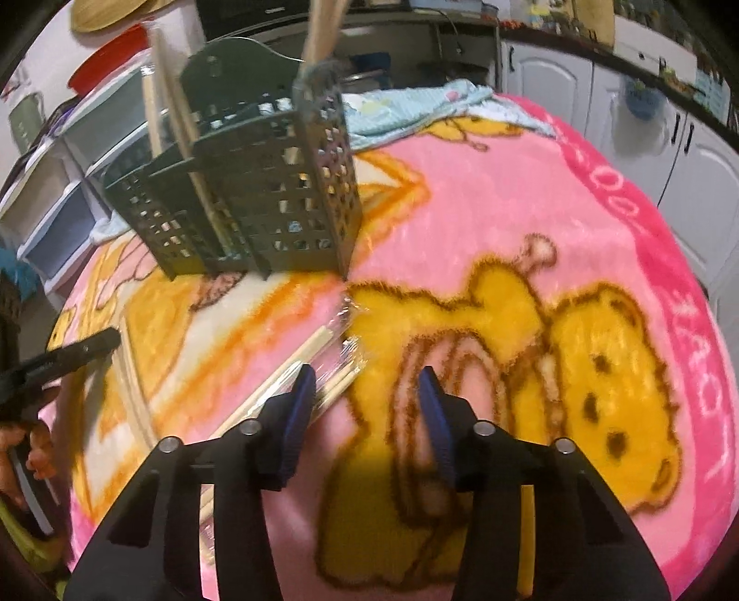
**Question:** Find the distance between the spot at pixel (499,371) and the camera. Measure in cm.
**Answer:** It's roughly 12.6 centimeters from the lens.

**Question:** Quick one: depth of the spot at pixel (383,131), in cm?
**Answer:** Depth: 29.4 centimeters.

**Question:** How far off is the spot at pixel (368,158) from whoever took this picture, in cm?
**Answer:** Approximately 26.7 centimeters.

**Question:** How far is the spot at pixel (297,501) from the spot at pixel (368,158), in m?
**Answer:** Just about 0.292 meters.

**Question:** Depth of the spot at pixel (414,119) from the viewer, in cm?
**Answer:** It's roughly 29.5 centimeters from the lens.

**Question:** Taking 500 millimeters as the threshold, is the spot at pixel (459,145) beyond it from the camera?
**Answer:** No.

